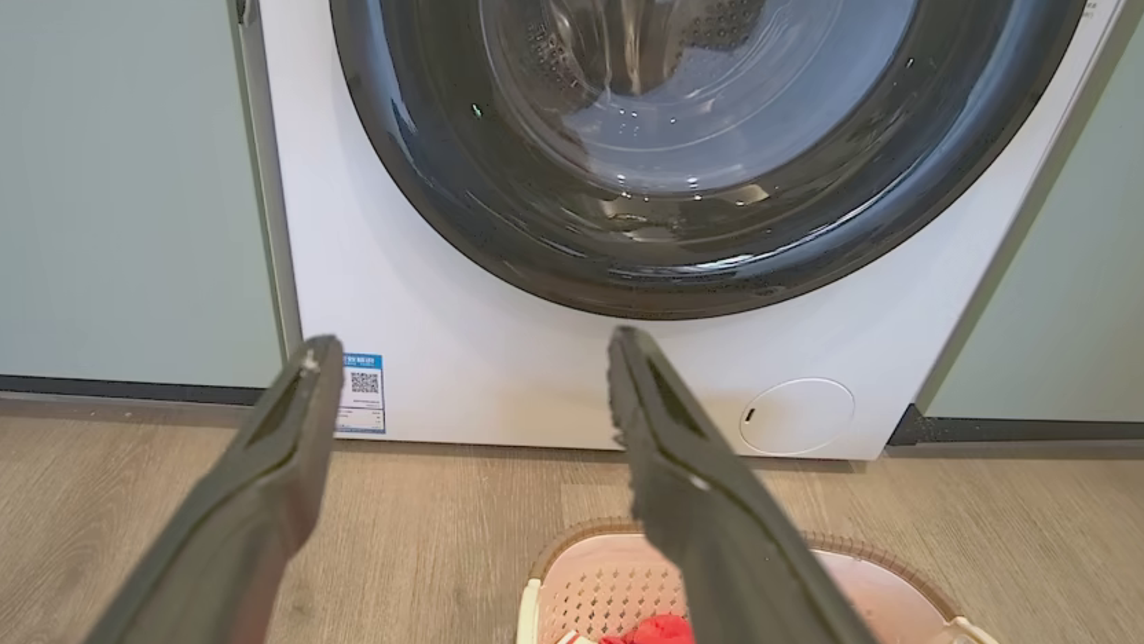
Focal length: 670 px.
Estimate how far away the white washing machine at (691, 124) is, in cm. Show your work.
Real size ≈ 60.2 cm
Edge pixels: (272, 124), (1060, 124)
Size in the image = 1060 - 272 = 788 px
Depth = focal length × real size / size in the image = 670 × 60.2 / 788 = 51.2 cm
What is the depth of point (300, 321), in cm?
62.9
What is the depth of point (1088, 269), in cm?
59.6
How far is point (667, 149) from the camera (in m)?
0.527
